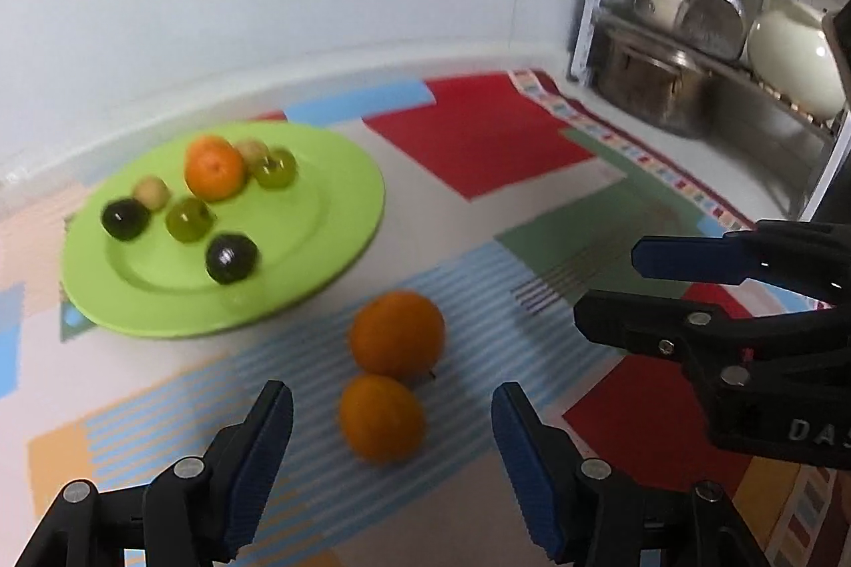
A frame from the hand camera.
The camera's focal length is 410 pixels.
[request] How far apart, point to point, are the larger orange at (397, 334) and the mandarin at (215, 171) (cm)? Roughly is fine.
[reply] 17 centimetres
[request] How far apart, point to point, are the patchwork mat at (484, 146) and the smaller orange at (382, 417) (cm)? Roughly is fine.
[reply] 26 centimetres
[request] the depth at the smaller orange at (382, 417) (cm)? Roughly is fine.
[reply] 14 centimetres
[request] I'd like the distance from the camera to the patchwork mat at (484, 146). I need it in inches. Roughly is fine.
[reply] 13 inches
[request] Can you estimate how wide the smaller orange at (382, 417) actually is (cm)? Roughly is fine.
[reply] 3 centimetres
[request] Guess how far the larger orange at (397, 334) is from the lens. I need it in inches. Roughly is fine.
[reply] 6 inches
